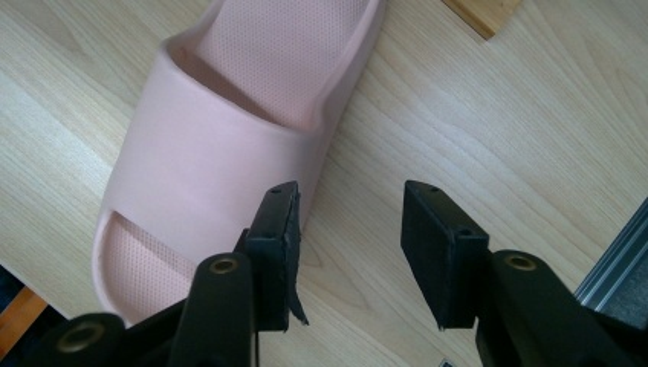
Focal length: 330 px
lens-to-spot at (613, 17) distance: 229 mm
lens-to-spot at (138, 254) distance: 172 mm
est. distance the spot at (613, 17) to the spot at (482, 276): 265 mm
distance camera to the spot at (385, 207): 211 mm
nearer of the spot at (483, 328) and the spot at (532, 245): the spot at (483, 328)
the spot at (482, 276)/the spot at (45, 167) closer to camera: the spot at (482, 276)
